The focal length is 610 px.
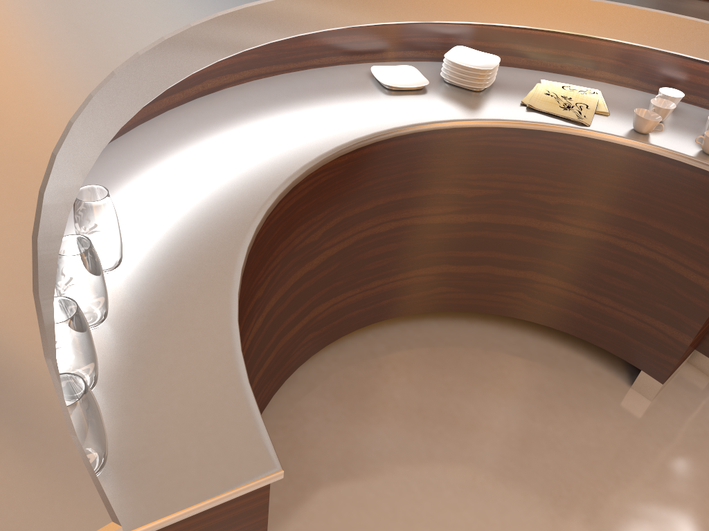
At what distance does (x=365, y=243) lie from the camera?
5.79ft

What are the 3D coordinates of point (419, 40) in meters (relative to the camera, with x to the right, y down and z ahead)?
(0.20, -0.69, 1.89)

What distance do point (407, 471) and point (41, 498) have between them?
4.65 ft

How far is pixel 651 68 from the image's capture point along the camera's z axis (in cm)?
192

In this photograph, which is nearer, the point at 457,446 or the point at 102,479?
the point at 102,479

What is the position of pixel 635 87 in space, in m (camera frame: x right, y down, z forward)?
(0.90, -0.57, 1.96)

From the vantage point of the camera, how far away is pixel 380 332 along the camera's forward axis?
84.4 inches

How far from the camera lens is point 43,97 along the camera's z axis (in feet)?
2.85

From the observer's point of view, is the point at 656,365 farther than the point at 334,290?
Yes

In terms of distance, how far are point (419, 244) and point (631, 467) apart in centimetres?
92

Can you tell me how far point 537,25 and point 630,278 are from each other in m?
0.81

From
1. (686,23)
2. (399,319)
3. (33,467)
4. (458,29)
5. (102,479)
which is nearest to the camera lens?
(33,467)

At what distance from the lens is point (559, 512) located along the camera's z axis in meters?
1.69

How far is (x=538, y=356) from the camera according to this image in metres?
2.15

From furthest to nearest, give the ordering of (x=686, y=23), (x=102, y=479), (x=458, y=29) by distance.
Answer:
(x=458, y=29)
(x=686, y=23)
(x=102, y=479)

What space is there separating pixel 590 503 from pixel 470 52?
1354 mm

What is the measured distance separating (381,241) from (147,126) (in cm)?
73

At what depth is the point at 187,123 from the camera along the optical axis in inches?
56.7

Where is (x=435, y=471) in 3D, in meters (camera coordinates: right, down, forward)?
(0.23, 0.58, 1.74)

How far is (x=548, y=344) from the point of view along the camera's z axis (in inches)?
86.5

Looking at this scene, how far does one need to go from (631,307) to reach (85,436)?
5.71 feet

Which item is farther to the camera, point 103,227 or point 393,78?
point 393,78

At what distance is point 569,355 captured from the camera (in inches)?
85.4
